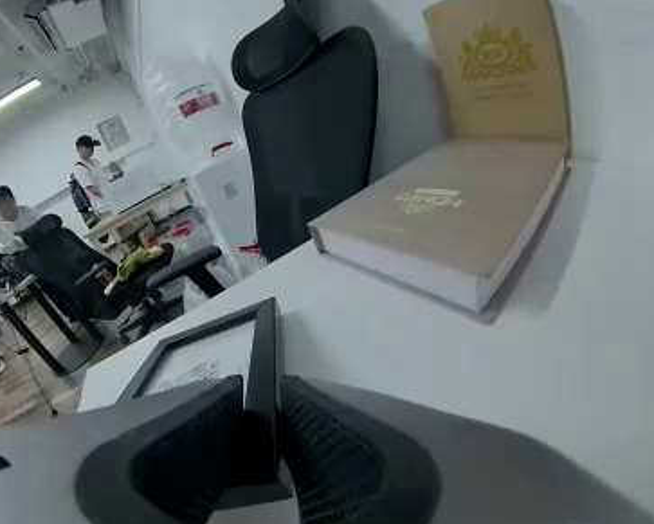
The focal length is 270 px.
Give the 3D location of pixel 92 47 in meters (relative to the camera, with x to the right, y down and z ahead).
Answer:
(-3.212, -3.196, 2.337)

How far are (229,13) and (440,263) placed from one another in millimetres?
998

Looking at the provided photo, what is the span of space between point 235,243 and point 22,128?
211.62 inches

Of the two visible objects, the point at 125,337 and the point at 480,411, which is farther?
the point at 125,337

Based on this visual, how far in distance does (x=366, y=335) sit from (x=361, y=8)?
546 mm

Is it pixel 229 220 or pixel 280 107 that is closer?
pixel 280 107

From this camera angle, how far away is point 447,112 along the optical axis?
0.415 meters

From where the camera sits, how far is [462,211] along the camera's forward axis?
0.224m

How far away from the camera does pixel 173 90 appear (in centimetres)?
88.4

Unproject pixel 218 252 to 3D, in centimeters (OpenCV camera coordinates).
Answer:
(-33.9, -2.8, 81.2)

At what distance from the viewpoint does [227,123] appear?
106.1cm

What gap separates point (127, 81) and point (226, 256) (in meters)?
4.951

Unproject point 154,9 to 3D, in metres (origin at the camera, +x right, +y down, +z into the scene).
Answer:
(-0.953, -1.558, 1.047)

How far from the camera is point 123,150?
151.65 inches

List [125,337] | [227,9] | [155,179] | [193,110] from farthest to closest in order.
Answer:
[155,179]
[125,337]
[193,110]
[227,9]

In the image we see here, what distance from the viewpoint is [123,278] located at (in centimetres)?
128.9

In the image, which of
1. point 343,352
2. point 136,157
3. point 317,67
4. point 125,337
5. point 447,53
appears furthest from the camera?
point 136,157

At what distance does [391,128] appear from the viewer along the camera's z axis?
0.521 meters

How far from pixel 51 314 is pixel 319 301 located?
2.722 meters

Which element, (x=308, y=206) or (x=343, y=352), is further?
(x=308, y=206)

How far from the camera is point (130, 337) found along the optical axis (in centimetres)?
166.4

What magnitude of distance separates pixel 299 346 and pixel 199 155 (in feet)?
3.879

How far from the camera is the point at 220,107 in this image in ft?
3.333
